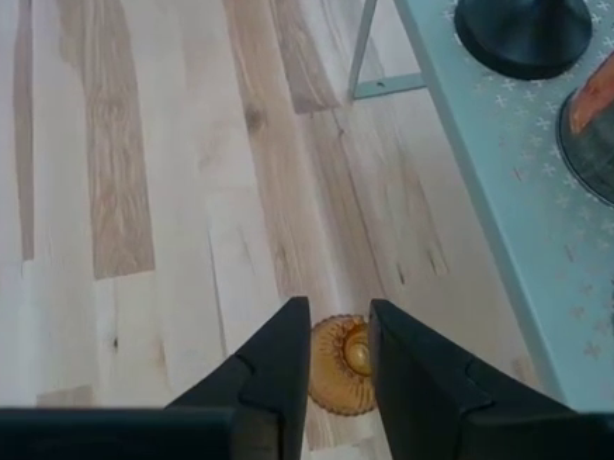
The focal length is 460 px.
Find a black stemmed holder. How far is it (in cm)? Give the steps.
Position in the image: (523, 20)
Edge pixels: (457, 31), (592, 31)
Span in the image = 592 - 457 = 135 px
True span ≈ 6.7 cm
Distance = focal length · true span / span in the image = 460 · 6.7 / 135 = 22.8 cm
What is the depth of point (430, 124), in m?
0.394
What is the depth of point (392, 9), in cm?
43.7
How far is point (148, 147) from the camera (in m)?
0.379
